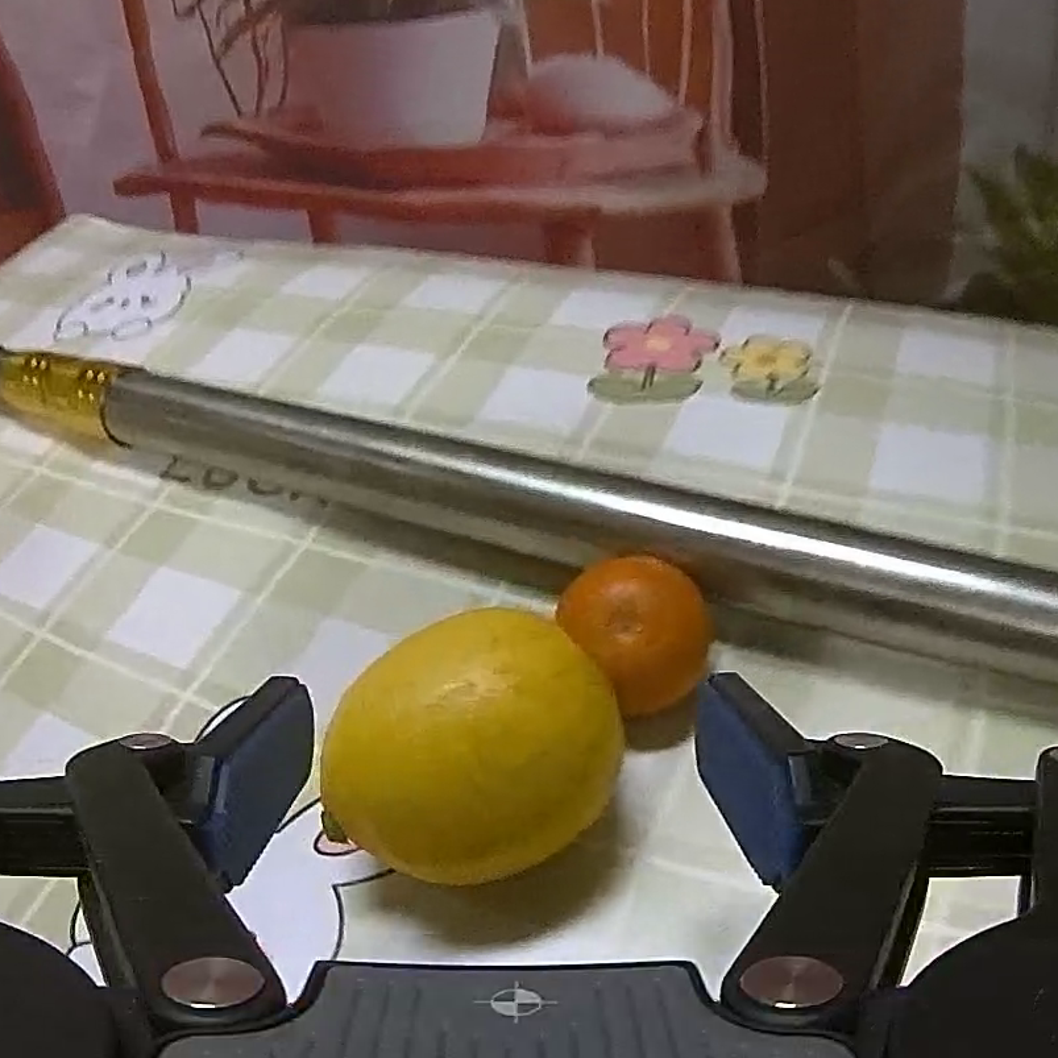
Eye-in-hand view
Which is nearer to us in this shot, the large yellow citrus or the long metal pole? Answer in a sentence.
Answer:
The nearer to the camera, of the large yellow citrus and the long metal pole, is the large yellow citrus.
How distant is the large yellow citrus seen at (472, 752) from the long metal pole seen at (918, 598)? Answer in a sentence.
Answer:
The distance from the long metal pole seen at (918, 598) to the large yellow citrus seen at (472, 752) is 112 mm.
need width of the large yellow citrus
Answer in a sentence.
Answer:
Side to side, the width of the large yellow citrus is about 60 mm.
